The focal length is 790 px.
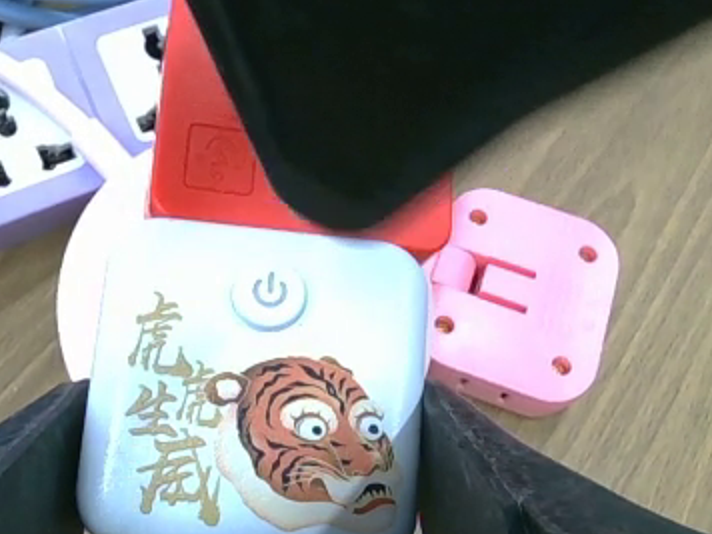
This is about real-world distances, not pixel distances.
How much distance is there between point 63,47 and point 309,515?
174 millimetres

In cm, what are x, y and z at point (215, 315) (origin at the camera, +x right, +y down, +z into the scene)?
(-2.3, 0.8, 12.8)

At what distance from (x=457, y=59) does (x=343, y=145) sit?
0.01m

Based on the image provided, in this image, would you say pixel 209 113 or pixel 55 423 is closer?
pixel 55 423

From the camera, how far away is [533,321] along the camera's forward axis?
0.24 meters

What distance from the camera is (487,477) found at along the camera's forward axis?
97 millimetres

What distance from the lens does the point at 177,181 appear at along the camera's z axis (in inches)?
5.47

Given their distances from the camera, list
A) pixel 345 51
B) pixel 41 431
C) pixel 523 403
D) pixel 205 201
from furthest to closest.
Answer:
pixel 523 403 → pixel 205 201 → pixel 41 431 → pixel 345 51

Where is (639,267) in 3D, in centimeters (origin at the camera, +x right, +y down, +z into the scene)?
(9.6, 0.0, 27.7)

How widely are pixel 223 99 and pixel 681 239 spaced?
0.20 meters

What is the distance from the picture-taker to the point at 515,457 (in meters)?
0.10

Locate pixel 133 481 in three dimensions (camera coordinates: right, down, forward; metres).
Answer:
(-0.035, 0.034, 0.119)

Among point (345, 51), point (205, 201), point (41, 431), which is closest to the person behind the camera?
point (345, 51)

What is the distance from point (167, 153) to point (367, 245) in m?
0.04

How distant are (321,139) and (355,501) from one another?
6.8cm

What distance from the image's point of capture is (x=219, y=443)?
0.12 meters

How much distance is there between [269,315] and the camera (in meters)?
0.13

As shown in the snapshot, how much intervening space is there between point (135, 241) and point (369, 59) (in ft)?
0.25

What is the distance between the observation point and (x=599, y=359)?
0.848 ft

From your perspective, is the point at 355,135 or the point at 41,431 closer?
the point at 355,135

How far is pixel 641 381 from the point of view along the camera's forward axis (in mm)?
258

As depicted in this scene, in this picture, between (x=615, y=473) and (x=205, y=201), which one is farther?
(x=615, y=473)

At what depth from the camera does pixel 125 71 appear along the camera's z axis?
0.23 metres
